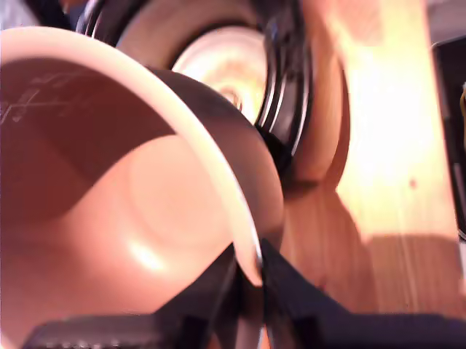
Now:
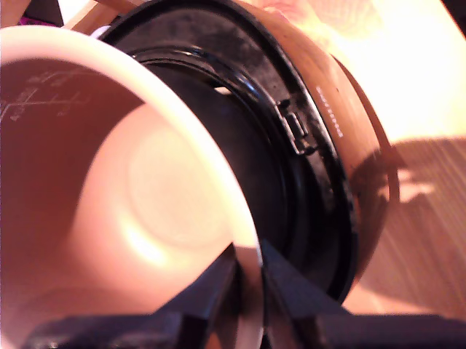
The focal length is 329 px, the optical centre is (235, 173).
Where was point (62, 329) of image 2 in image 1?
on the gripper
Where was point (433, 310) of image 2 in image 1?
[331, 249]
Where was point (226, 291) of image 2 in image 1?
on the gripper
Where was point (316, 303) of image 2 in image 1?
on the gripper
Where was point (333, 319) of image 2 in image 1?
on the gripper
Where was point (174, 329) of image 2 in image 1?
on the gripper
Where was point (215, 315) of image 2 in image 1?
on the gripper
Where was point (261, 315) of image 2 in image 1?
moved
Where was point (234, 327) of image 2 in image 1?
on the gripper
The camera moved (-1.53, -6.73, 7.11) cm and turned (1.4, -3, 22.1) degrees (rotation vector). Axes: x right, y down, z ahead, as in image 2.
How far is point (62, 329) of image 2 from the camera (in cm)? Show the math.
In image 1: it moves with the camera, so can't triangulate
Depth by eye ≈ 5.8 cm
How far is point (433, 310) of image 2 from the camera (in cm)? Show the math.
In image 1: (331, 249)
Lens distortion: small
Corrected for the turn = (331, 249) rotated by (-1.4, 3, -22.1) degrees = (374, 213)
Shift in y = 213 - 310 = -97 px
Pixels from centre = 213 - 173 = 40 px
Depth = (focal length * move down - pixels from centre * move ahead) / shift = (329 * (-6.73) - 40 * 7.11) / (-97) = (-2214.17 - 284.4) / (-97) = -2498.57 / (-97) = 25.8 cm
